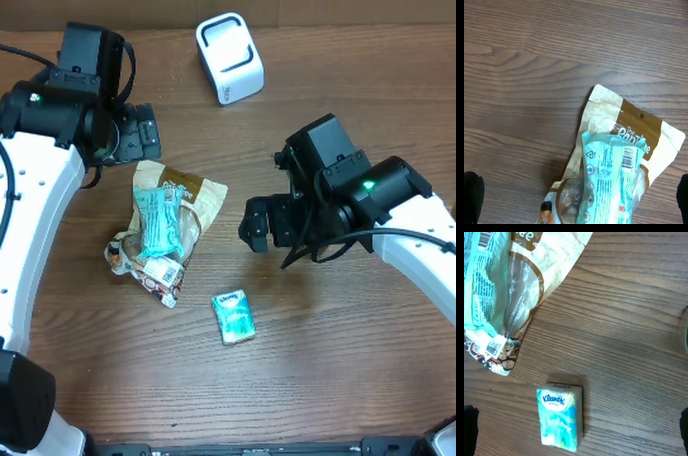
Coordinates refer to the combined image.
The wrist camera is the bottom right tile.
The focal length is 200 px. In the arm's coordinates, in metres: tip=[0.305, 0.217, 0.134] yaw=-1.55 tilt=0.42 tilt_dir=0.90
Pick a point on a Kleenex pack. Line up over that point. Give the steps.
Kleenex pack: pixel (560, 417)
Spot straight below the gripper: (625, 354)
Error right in the image ~ -0.070 m
Error up in the image ~ -0.076 m
Image right, in the arm's axes = (cos(yaw), sin(yaw)) = (cos(-1.55), sin(-1.55)) = (0.021, -1.000)
Image up, in the arm's axes = (-sin(yaw), cos(yaw)) = (1.000, 0.021)
Move = error right * image right + error up * image up = -0.070 * (0.021, -1.000) + (-0.076) * (1.000, 0.021) = (-0.077, 0.068) m
New position = tip + move = (0.305, 0.217) + (-0.077, 0.068) = (0.228, 0.285) m
Length of the move = sqrt((-0.077)**2 + 0.068**2) = 0.103 m
Lined up to begin with (within 0.02 m)? 0.103 >= 0.02, so no
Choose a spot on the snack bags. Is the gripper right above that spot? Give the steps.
Snack bags: pixel (493, 294)
Spot straight below the gripper: (625, 354)
Error right in the image ~ -0.131 m
Error up in the image ~ 0.065 m
Image right, in the arm's axes = (cos(yaw), sin(yaw)) = (cos(-1.55), sin(-1.55)) = (0.021, -1.000)
Image up, in the arm's axes = (-sin(yaw), cos(yaw)) = (1.000, 0.021)
Move = error right * image right + error up * image up = -0.131 * (0.021, -1.000) + 0.065 * (1.000, 0.021) = (0.062, 0.132) m
New position = tip + move = (0.305, 0.217) + (0.062, 0.132) = (0.367, 0.349) m
Length of the move = sqrt(0.062**2 + 0.132**2) = 0.146 m
Lined up (within 0.02 m)? 0.146 >= 0.02, so no
